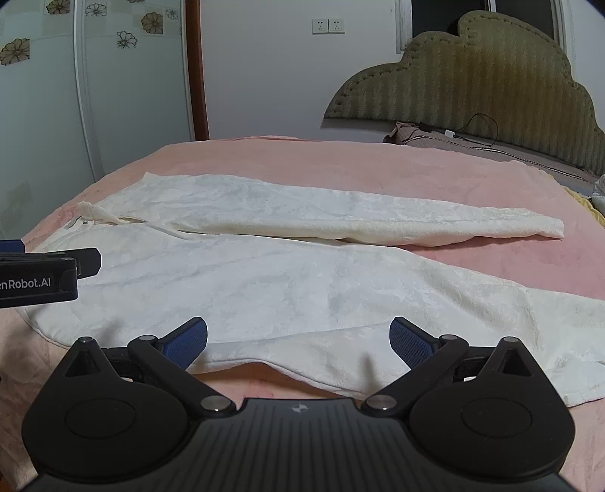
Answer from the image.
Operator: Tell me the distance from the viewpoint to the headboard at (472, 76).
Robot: 1032 millimeters
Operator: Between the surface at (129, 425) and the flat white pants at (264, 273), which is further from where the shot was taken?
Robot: the flat white pants at (264, 273)
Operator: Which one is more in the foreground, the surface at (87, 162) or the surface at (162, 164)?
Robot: the surface at (162, 164)
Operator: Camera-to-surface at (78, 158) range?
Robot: 731 millimeters
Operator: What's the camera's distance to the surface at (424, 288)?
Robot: 243 millimeters
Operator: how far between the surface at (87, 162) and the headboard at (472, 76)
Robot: 1754 millimeters
